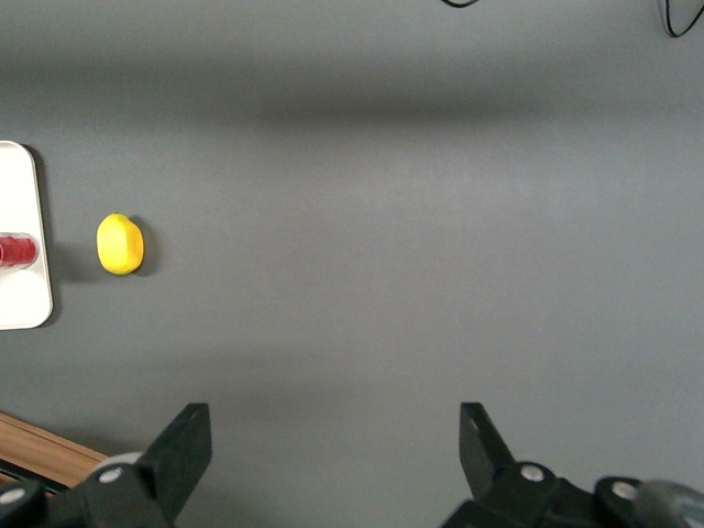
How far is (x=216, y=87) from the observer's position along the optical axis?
562mm

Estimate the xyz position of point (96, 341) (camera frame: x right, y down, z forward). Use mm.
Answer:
(-357, 110, 598)

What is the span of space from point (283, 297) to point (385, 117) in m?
0.275

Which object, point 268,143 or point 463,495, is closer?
point 268,143

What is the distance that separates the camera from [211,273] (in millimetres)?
588

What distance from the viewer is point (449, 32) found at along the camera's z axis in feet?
1.824

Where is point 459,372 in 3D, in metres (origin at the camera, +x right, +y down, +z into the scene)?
(0.140, 0.156, 0.610)

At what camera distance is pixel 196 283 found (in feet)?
1.934

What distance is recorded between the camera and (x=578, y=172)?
0.579 metres

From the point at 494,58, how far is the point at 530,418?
491 mm

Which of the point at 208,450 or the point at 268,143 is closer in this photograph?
the point at 208,450

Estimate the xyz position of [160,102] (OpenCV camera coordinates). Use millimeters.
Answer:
(-255, -203, 563)

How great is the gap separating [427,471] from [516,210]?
1.276 feet

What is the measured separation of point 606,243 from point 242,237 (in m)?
0.489

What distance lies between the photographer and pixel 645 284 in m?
0.599

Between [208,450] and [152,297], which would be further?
[152,297]

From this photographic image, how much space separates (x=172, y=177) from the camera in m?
0.574

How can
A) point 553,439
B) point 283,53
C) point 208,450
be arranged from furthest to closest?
1. point 553,439
2. point 283,53
3. point 208,450

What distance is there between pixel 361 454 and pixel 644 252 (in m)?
0.479

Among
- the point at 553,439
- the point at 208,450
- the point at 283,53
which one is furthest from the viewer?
the point at 553,439

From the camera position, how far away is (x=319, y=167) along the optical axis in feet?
1.885

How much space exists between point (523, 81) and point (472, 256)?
0.234 metres

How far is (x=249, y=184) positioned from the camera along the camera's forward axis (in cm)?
57.6
